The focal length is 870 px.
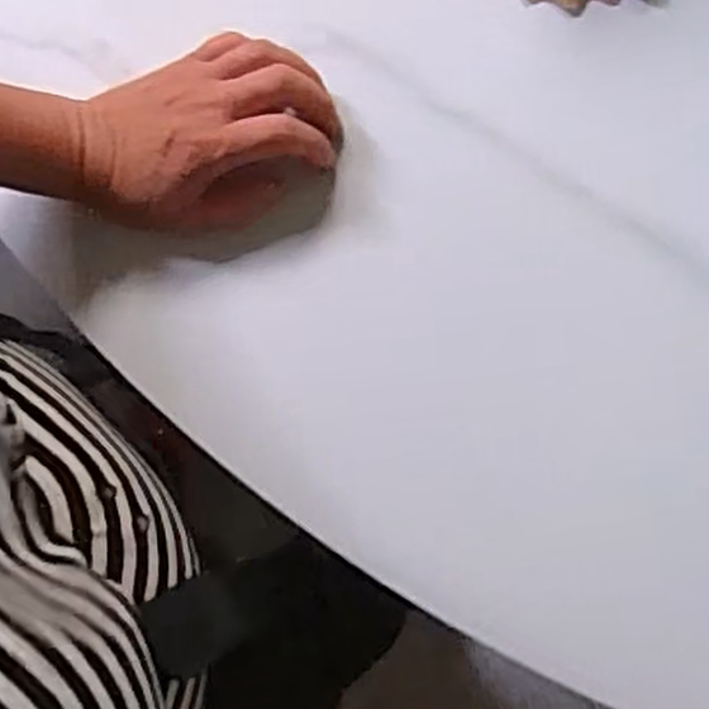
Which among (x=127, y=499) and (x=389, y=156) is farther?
(x=389, y=156)

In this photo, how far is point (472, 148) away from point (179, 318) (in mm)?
179

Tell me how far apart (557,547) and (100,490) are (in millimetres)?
226

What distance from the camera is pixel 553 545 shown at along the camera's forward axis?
0.444m

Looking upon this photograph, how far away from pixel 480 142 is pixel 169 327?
0.191 m

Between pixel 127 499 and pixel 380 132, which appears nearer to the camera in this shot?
pixel 127 499

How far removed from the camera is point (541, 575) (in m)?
0.443

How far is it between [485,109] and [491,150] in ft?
0.077

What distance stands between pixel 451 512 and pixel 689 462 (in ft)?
0.413

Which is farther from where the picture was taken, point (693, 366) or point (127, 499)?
point (693, 366)

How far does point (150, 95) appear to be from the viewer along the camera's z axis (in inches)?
17.46

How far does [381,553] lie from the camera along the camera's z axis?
17.83 inches

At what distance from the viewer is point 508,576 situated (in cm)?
44.5

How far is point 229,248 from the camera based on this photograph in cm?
47.4

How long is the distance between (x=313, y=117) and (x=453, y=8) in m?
0.114

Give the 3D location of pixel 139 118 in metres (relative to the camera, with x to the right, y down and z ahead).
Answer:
(-0.105, -0.118, 0.438)

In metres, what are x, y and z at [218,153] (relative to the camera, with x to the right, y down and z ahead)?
(-0.066, -0.100, 0.434)

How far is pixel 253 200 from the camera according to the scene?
47.0 centimetres

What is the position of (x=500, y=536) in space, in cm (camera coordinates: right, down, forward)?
(7.5, 9.0, 44.8)

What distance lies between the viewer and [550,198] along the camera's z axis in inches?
17.93

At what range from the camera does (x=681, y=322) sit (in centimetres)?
44.4
